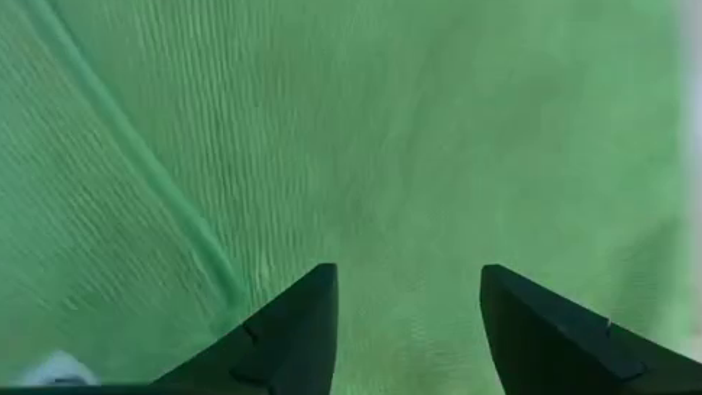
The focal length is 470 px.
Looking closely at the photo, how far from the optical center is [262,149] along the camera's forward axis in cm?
14.0

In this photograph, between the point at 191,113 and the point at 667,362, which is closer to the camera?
the point at 667,362

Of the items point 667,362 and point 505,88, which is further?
point 505,88

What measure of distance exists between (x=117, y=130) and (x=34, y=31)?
0.03 meters

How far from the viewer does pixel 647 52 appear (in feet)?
0.50

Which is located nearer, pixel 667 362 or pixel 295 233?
pixel 667 362

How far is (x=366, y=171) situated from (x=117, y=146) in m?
0.07

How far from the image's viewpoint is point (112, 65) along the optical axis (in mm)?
134

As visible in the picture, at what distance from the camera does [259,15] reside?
138mm

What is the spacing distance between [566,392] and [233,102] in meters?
0.11

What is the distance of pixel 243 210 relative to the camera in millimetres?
140

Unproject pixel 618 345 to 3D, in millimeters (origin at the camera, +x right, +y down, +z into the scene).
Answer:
(39, 22, 66)

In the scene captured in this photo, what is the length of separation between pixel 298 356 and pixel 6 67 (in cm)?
12.0

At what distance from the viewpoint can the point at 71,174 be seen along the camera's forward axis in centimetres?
13.4

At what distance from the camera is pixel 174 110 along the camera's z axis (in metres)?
0.14

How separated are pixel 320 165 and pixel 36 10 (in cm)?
8.6

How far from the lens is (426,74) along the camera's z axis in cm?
14.5

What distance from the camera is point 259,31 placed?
138 mm

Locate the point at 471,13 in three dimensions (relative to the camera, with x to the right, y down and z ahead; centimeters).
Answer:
(3.8, -5.7, 14.6)

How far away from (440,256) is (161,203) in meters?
0.09

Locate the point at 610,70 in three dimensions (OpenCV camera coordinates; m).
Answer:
(0.087, -0.043, 0.152)
